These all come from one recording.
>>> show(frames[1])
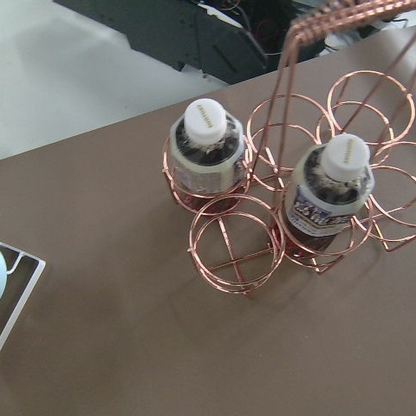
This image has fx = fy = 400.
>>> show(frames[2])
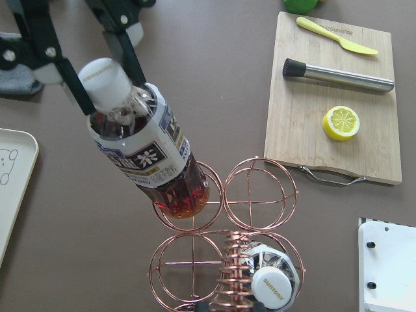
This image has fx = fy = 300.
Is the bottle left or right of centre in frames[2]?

Left.

